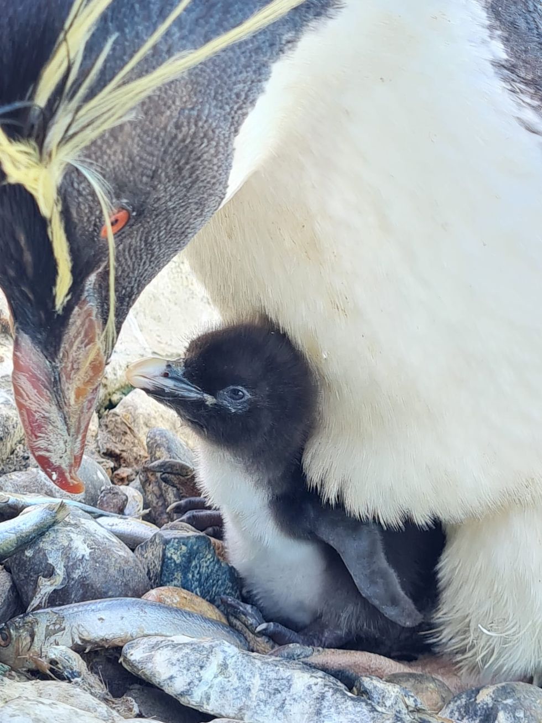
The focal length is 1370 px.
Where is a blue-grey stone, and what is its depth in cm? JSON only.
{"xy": [188, 565], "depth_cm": 40.9}
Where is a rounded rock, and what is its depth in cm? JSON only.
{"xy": [76, 565], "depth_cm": 37.8}
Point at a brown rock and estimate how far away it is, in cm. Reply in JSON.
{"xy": [184, 602], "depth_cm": 39.1}
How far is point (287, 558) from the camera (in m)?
0.416
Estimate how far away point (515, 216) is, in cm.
33.7
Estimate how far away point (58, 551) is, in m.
0.377
